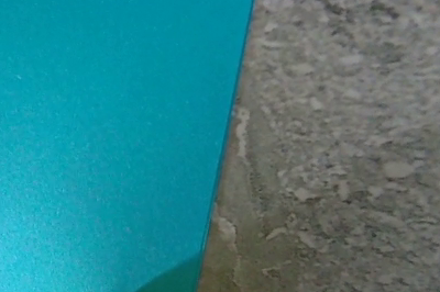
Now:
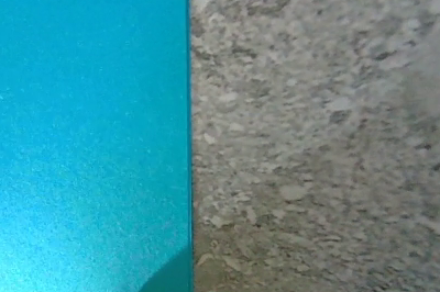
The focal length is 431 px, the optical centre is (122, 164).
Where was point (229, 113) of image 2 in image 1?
[347, 77]
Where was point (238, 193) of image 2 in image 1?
[334, 166]
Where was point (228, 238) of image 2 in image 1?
[309, 213]
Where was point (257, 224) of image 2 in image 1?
[348, 200]
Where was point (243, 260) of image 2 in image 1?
[321, 237]
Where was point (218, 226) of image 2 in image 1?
[301, 199]
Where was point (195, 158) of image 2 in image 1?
[293, 124]
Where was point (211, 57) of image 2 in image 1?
[343, 12]
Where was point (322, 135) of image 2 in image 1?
out of view
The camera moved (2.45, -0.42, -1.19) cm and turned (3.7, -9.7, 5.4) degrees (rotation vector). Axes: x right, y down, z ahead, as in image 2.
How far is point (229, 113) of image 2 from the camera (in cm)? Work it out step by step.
Match in image 1: (347, 77)
Lens distortion: small
With the camera's turn undone = (347, 77) rotated by (-3.7, 9.7, -5.4) degrees = (437, 71)
Shift in x = 437 - 229 = 208 px
Pixels from centre = 437 - 122 = 315 px
Depth = (focal length * move right - pixels from centre * move ahead) / shift = (431 * 2.45 - 315 * (-1.19)) / 208 = (1055.95 - (-374.85)) / 208 = 1430.8 / 208 = 6.9 cm
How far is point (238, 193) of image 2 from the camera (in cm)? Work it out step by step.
Match in image 1: (334, 166)
Lens distortion: small
With the camera's turn undone = (334, 166) rotated by (-3.7, 9.7, -5.4) degrees = (435, 170)
Shift in x = 435 - 238 = 197 px
Pixels from centre = 435 - 122 = 313 px
Depth = (focal length * move right - pixels from centre * move ahead) / shift = (431 * 2.45 - 313 * (-1.19)) / 197 = (1055.95 - (-372.47)) / 197 = 1428.42 / 197 = 7.3 cm
